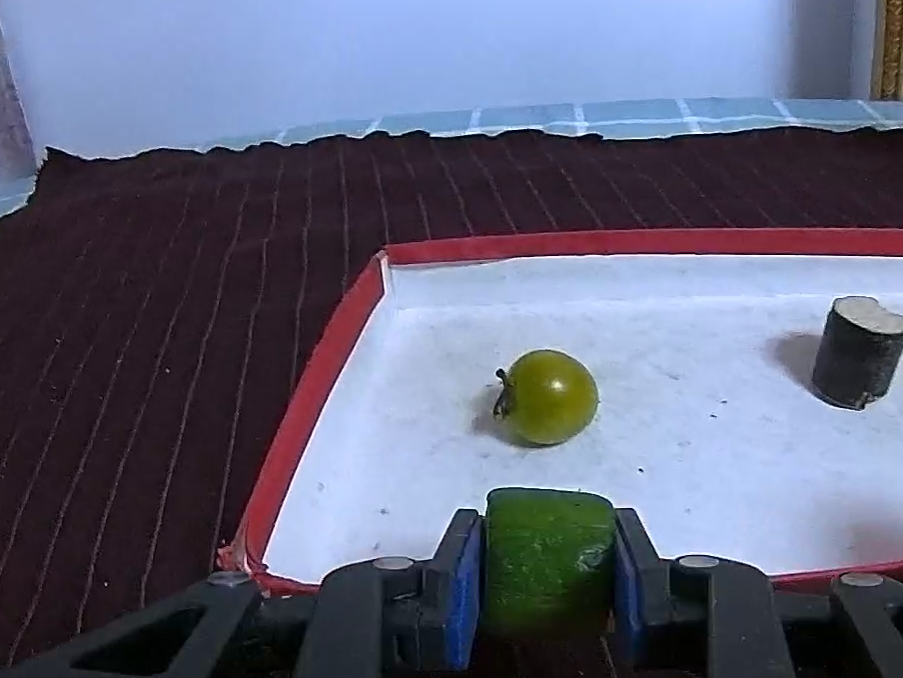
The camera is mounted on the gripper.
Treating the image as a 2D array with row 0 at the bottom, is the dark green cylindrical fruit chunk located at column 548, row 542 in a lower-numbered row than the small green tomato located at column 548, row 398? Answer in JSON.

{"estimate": "yes"}

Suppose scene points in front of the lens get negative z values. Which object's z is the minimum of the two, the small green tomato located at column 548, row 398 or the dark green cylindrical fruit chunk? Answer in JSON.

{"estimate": "the small green tomato"}

